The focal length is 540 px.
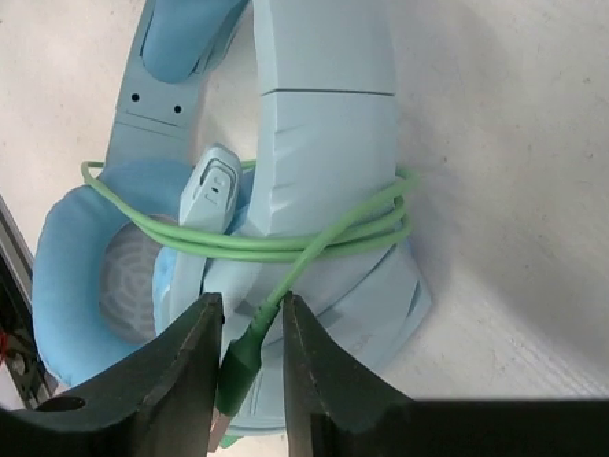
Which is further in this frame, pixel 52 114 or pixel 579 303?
pixel 52 114

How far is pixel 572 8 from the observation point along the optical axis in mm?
171

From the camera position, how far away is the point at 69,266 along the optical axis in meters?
0.218

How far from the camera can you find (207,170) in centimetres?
15.5

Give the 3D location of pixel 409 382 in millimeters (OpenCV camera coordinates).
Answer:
(42, 62, 219)

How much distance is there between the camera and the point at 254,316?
0.154 metres

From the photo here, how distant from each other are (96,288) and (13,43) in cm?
32.5

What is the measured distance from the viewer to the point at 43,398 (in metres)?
0.462

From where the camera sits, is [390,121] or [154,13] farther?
[154,13]

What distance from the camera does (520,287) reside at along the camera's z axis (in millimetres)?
187

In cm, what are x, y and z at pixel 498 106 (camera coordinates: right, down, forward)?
(6.6, -4.1, 18.7)

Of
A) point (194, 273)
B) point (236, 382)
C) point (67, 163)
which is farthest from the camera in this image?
point (67, 163)

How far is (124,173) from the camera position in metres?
0.243

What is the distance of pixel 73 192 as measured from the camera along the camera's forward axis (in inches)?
9.07

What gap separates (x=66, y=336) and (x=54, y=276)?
26mm

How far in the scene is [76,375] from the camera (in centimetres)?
20.3

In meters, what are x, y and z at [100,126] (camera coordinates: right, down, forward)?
(-0.138, -0.069, 0.358)

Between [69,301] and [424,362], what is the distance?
14.5 centimetres

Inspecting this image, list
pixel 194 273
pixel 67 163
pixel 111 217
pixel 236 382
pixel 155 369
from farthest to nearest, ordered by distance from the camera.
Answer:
pixel 67 163, pixel 111 217, pixel 194 273, pixel 236 382, pixel 155 369

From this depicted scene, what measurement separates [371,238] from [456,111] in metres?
0.075

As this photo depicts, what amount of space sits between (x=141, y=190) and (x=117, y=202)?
0.042 metres

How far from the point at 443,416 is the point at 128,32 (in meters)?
0.341
